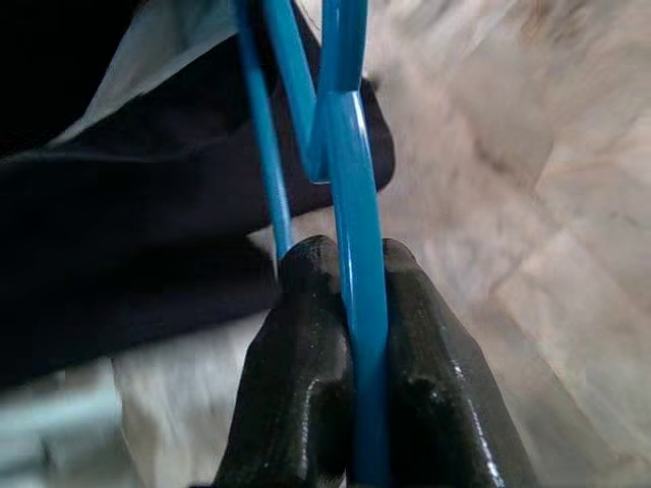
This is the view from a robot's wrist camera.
how far away is the surface at (572, 333) from the camera in this shot
(in cm) Leave out the unit.
65.0
What's the straight distance from the surface at (514, 367) over to the surface at (599, 410)? (in cm) Leave out the unit.
12.5
Nearer to camera: the surface at (579, 56), or the surface at (341, 115)?
surface at (341, 115)
How far away does the surface at (390, 59) sit from the point where this was shot? (in cm) Leave out the unit.
89.2
